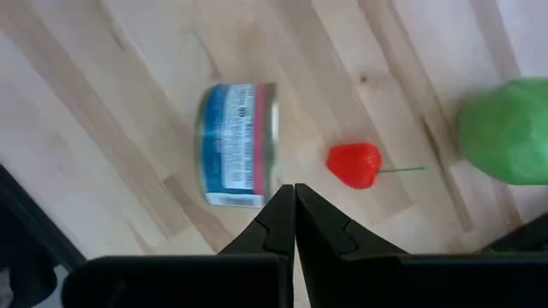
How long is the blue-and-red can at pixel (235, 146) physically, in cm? Around 7.2 cm.
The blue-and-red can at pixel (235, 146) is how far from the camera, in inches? Around 5.9 in.
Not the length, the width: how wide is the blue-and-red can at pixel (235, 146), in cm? Around 4.5 cm.
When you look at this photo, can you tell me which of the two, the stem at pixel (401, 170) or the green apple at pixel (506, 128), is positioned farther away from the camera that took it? The stem.
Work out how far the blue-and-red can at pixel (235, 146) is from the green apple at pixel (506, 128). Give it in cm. Around 18.1 cm.
